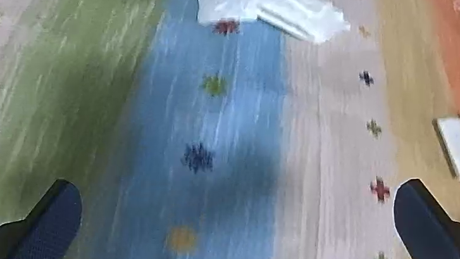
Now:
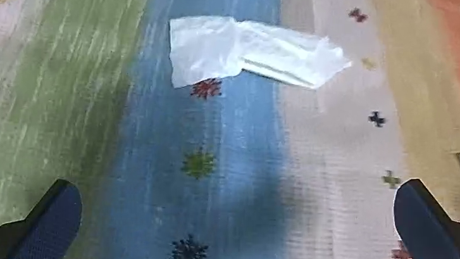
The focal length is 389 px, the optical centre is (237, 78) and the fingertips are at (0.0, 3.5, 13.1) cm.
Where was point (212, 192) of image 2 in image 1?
[223, 108]
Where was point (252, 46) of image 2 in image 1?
out of view
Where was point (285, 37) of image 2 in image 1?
out of view
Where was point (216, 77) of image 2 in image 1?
[235, 18]
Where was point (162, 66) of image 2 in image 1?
[190, 4]
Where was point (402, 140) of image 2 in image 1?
[387, 99]
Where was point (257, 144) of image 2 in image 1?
[264, 77]
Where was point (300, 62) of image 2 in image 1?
[307, 19]
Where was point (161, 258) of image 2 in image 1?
[175, 157]
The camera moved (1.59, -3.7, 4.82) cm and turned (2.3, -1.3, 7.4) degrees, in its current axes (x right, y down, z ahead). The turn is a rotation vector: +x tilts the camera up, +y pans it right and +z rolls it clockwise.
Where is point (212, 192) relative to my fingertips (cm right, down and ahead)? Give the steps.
Match in image 1: (223, 108)
Lens distortion: small
Corrected for the turn = (223, 108) rotated by (-2.3, 1.3, -7.4) degrees = (237, 125)
Parallax in y = 125 - 192 = -67 px
Pixels from centre = 125 - 78 = 47 px
Depth = (focal length * move down - pixels from centre * move ahead) / parallax = (389 * (-3.7) - 47 * 4.82) / (-67) = (-1439.3 - 226.54) / (-67) = -1665.84 / (-67) = 24.9 cm
Right of the camera: about -1.6 cm
Down from the camera: about 7.5 cm
Offset = (right, down, depth) - fingertips = (-1.6, 7.5, 24.9) - (0.0, 3.5, 13.1) = (-1.6, 4.0, 11.8) cm
Between the fingers? no
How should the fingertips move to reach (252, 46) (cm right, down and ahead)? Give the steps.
Match in image 1: out of view, so can't triangulate
Estimated depth: about 30.3 cm
Right of the camera = (x - centre x) * depth / focal length = (252 - 237) * 30.3 / 389 = 1.2 cm
Down from the camera = (y - centre y) * depth / focal length = (46 - 78) * 30.3 / 389 = -2.5 cm
Offset = (right, down, depth) - fingertips = (1.2, -2.5, 30.3) - (0.0, 3.5, 13.1) = (1.2, -6.0, 17.2) cm
Between the fingers? no
